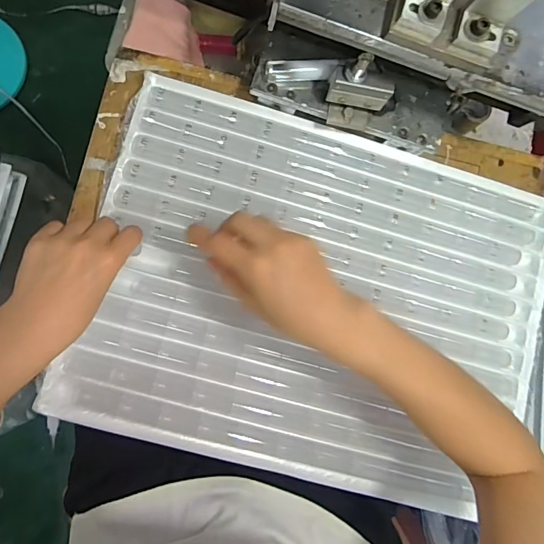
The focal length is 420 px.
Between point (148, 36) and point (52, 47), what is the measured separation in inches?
27.46

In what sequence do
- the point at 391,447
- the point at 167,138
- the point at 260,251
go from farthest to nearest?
the point at 391,447 > the point at 167,138 > the point at 260,251

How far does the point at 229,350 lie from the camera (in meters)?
0.409

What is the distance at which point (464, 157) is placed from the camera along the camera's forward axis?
462 mm

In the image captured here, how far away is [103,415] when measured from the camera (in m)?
0.394

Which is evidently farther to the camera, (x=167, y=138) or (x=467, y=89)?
(x=167, y=138)

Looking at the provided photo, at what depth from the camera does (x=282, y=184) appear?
0.411 meters

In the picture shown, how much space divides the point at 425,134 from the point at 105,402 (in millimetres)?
403

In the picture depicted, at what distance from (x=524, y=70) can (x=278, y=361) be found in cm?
32.1

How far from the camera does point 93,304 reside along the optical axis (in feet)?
1.019

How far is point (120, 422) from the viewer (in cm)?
39.7

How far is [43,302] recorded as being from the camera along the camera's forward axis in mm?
289

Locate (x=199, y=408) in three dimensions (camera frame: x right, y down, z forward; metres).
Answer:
(-0.069, 0.124, 0.406)

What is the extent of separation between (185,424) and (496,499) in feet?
0.821

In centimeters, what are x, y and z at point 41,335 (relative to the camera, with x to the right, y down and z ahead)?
(-15.9, 4.2, 28.7)

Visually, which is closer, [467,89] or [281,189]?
[467,89]

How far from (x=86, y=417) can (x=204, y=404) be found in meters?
0.107

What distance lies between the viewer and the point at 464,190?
444mm

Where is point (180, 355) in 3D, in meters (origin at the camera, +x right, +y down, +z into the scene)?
(-0.087, 0.076, 0.403)

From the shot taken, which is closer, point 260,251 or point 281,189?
point 260,251

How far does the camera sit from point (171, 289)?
404 millimetres

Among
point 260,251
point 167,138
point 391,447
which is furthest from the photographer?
point 391,447

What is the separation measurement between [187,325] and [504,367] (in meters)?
0.325
